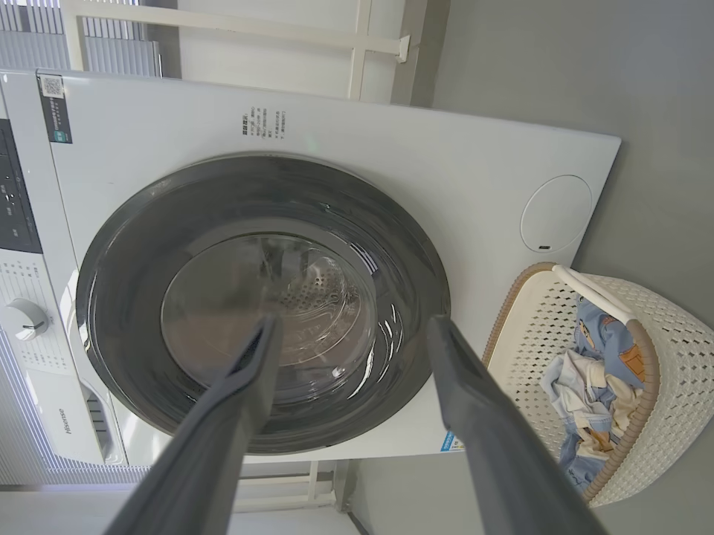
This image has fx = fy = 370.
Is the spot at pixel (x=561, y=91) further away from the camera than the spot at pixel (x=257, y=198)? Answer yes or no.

Yes

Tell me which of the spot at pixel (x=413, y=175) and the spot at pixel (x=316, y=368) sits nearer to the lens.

spot at pixel (x=413, y=175)

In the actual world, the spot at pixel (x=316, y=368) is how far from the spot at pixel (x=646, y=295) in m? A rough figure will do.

0.44

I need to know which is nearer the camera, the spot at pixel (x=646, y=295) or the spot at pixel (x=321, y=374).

spot at pixel (x=646, y=295)

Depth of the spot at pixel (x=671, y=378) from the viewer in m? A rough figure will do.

0.32

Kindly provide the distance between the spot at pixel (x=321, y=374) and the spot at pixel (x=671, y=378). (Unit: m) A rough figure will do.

0.42

